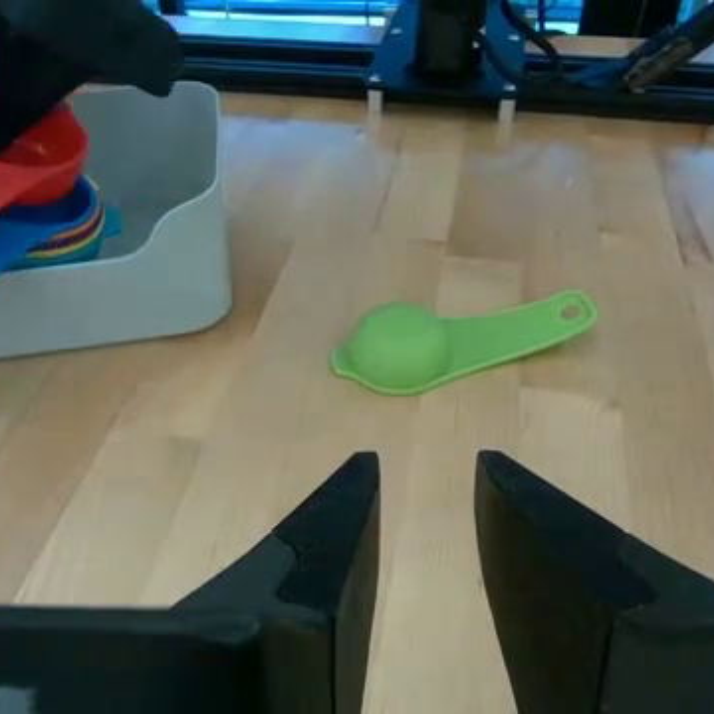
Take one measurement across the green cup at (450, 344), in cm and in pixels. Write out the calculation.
Actual size: about 12.7 cm
Endpoints: (331, 353), (578, 336)
Size in pixels = sqrt((578 - 331)^2 + (353 - 336)^2) = 248 px
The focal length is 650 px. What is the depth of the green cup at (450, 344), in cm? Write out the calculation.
Distance from the camera = focal length * actual size / size in pixels = 650 * 12.7 / 248 = 33.3 cm
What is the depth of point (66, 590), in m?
0.248
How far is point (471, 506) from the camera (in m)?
0.270
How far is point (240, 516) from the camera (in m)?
0.270
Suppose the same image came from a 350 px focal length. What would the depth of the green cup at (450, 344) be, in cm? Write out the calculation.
Distance from the camera = focal length * actual size / size in pixels = 350 * 12.7 / 248 = 17.9 cm
